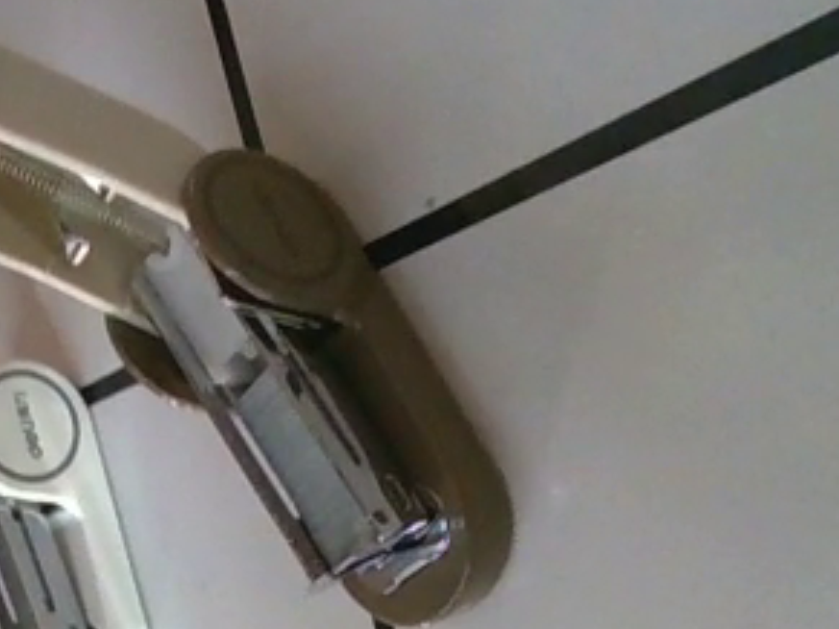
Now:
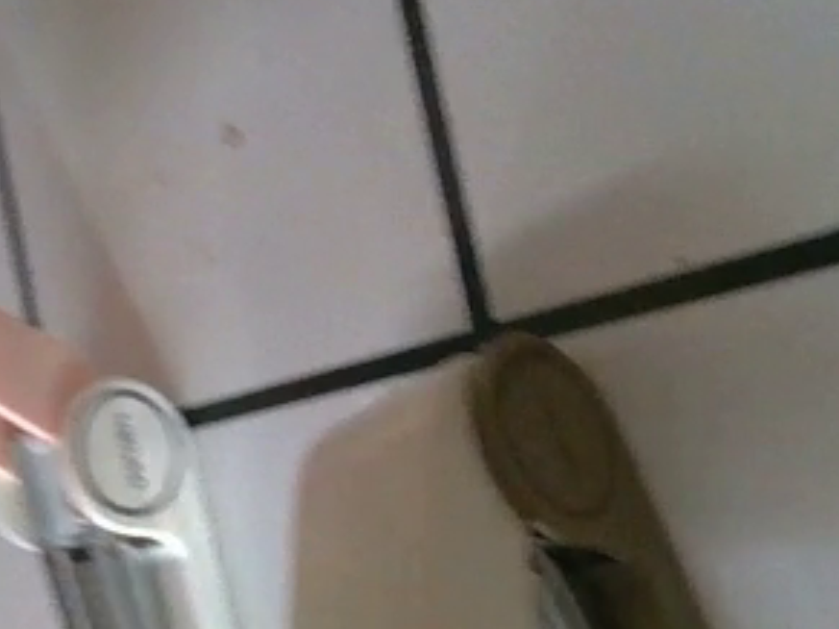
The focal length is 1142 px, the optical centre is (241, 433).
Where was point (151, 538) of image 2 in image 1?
[52, 502]
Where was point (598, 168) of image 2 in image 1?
[360, 132]
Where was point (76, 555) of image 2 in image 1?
out of view
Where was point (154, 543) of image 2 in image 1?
[56, 508]
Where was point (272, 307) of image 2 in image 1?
hidden
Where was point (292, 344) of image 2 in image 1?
hidden
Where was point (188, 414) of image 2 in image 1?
[84, 391]
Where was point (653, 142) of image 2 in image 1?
[397, 104]
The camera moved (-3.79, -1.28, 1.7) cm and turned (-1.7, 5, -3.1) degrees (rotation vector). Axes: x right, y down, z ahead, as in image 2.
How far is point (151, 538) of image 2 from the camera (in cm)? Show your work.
Same point in image 1: (52, 502)
Lens distortion: small
With the camera's turn undone = (52, 502) rotated by (1.7, -5, 3.1) degrees = (-54, 456)
Disparity in x = -54 - 151 = -205 px
Pixels from centre = -54 - 241 = -295 px
Depth = (focal length · move right - pixels from centre · move ahead) / disparity = (1142 · (-3.79) - (-295) · 1.7) / (-205) = (-4328.18 - (-501.5)) / (-205) = -3826.68 / (-205) = 18.7 cm
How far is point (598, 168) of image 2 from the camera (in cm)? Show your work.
Same point in image 1: (360, 132)
Lens distortion: small
With the camera's turn undone = (360, 132) rotated by (1.7, -5, 3.1) degrees = (278, 102)
Disparity in x = 278 - 598 = -320 px
Pixels from centre = 278 - 241 = 37 px
Depth = (focal length · move right - pixels from centre · move ahead) / disparity = (1142 · (-3.79) - 37 · 1.7) / (-320) = (-4328.18 - 62.9) / (-320) = -4391.08 / (-320) = 13.7 cm
